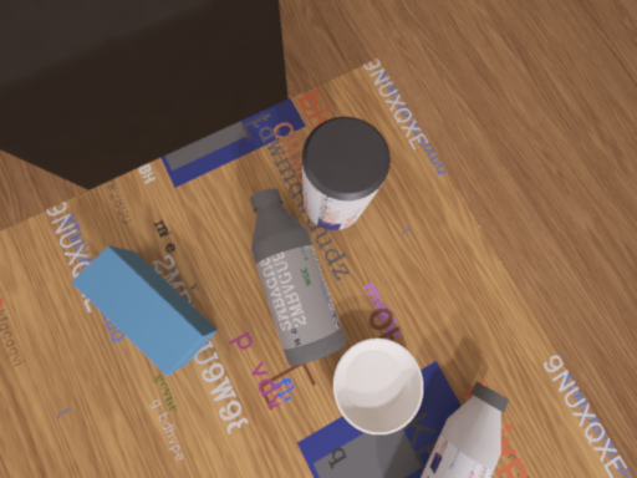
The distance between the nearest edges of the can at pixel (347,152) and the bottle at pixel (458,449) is 20 centimeters.
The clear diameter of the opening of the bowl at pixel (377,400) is 8 centimeters.
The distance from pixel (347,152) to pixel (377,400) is 24 centimeters.
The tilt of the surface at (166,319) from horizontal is 0°.
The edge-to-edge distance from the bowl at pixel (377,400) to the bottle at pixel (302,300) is 1 centimeter.
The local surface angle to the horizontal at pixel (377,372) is 0°.
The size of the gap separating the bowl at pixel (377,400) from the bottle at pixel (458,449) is 3 centimeters.
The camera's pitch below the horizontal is 81°.
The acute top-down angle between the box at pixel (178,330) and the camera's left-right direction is 42°.
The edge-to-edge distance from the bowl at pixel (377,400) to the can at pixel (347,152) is 11 centimeters.
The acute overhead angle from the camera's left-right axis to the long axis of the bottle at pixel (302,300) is 71°.
